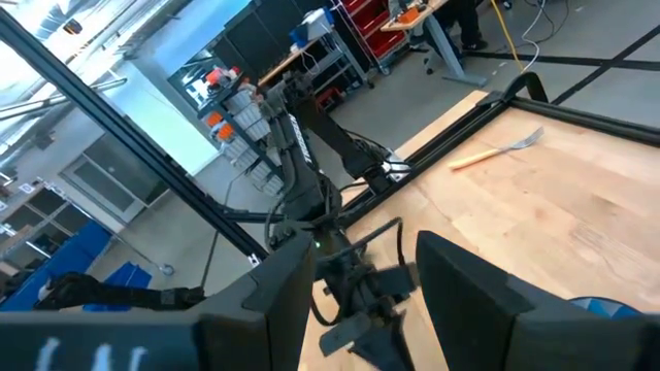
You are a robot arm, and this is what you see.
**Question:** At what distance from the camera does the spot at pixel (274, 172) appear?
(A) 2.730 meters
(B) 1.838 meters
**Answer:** (A)

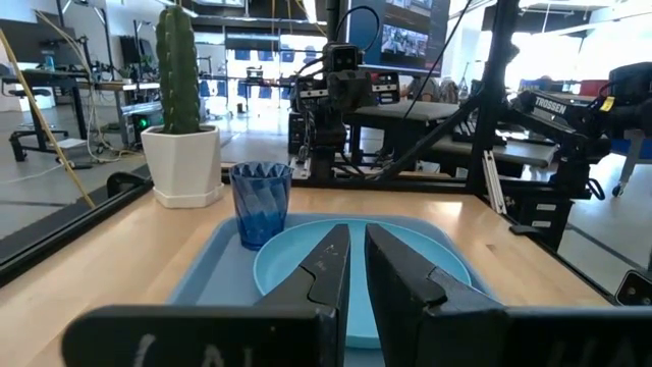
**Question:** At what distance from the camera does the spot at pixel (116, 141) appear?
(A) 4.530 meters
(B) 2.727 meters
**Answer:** (A)

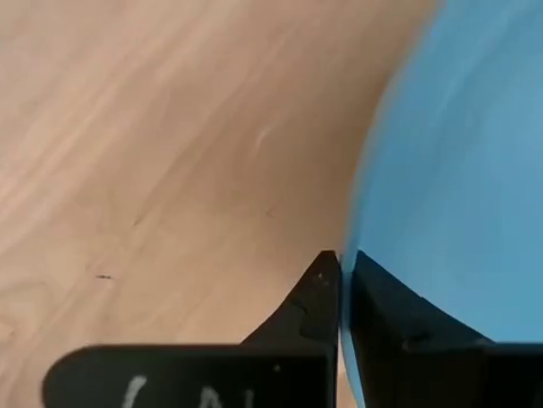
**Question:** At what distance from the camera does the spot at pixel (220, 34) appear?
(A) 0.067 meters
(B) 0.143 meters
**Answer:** (B)

